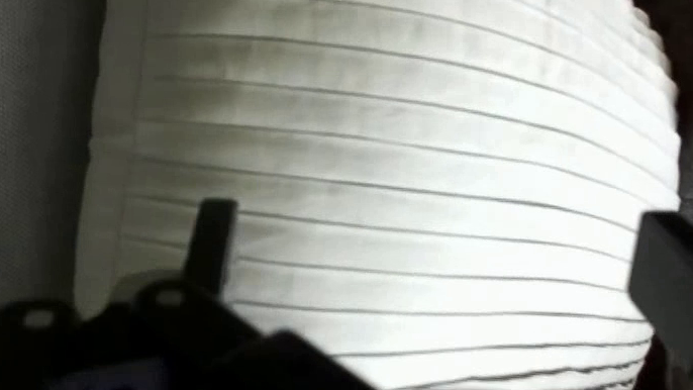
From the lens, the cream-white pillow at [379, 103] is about 22.2 centimeters away.
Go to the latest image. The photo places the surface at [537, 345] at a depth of 29.5 centimeters.
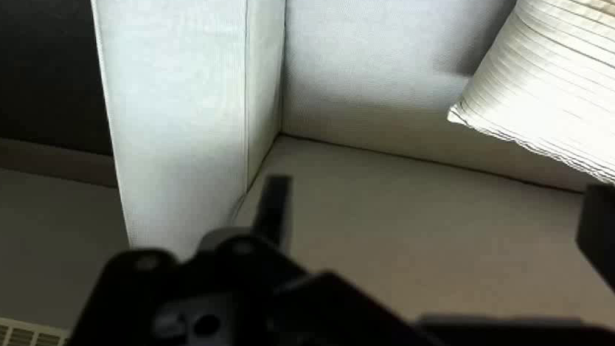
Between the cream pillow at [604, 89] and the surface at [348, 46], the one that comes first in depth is the cream pillow at [604, 89].
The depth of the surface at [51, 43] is 130.8 centimeters.
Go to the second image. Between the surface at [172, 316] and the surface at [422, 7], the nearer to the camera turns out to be the surface at [172, 316].
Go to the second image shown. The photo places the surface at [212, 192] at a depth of 93.3 centimeters.
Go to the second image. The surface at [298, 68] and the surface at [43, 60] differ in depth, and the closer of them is the surface at [298, 68].
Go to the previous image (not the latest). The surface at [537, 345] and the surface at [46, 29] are 21.7 centimeters apart.
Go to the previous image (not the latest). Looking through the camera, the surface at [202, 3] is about 21.4 centimeters away.
